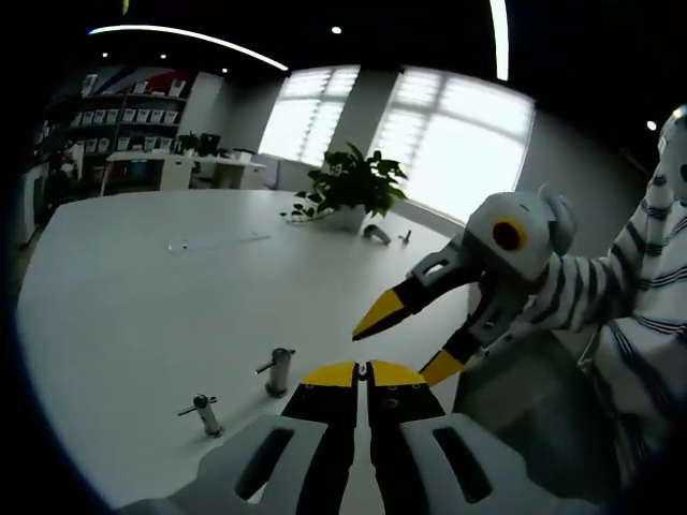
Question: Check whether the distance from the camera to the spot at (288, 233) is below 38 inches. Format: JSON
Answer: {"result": true}

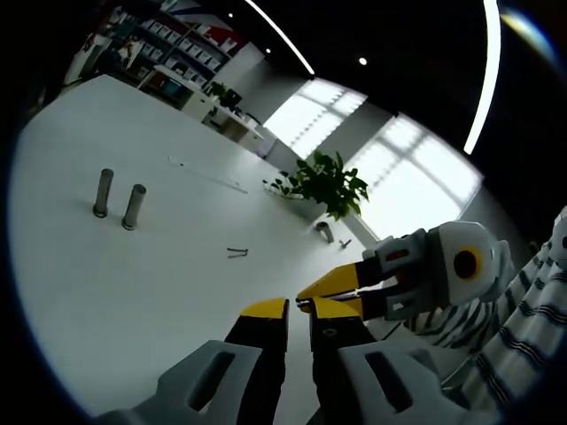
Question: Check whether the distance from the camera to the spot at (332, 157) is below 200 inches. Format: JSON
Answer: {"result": true}

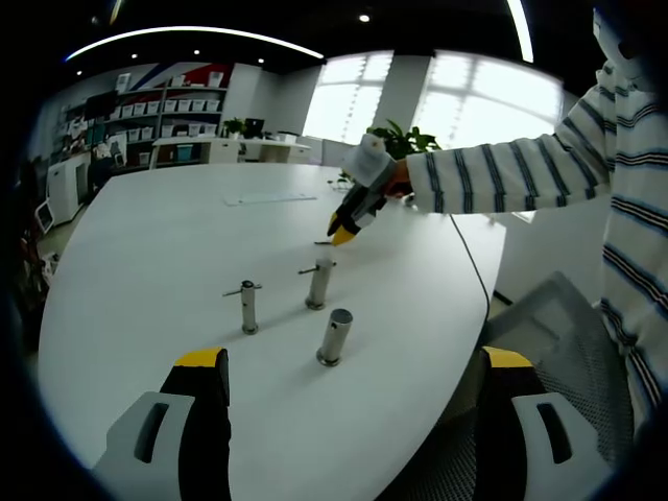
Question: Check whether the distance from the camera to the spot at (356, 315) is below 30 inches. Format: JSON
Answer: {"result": true}

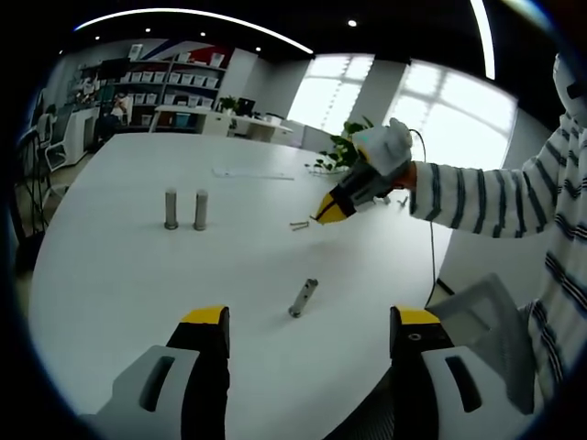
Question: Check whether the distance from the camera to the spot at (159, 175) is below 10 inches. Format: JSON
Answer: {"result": false}

